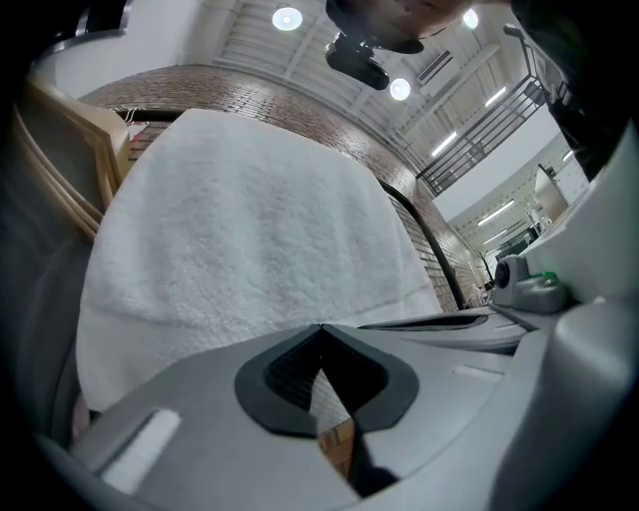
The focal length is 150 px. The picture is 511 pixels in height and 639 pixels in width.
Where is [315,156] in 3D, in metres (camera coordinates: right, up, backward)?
(-0.009, 0.161, -0.221)

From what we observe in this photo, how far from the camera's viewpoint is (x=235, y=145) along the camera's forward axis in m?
0.14

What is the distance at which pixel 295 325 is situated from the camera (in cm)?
10.5

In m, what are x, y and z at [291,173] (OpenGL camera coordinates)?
(-0.037, 0.102, -0.173)

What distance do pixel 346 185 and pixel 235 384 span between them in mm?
262

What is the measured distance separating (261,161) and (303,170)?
5.8cm

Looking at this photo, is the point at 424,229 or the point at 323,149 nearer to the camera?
the point at 323,149

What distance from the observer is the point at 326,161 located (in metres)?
0.23

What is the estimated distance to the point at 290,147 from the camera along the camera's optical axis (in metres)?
0.20

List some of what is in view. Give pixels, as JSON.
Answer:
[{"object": "cloth", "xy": [241, 231]}]

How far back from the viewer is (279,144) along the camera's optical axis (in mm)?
186

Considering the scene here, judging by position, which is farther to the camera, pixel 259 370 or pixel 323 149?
pixel 323 149

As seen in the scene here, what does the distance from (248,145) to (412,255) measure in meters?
0.30

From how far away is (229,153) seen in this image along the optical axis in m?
0.13

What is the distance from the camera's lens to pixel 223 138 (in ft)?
0.45

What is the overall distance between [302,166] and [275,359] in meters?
0.22

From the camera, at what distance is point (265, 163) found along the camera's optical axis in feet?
0.51
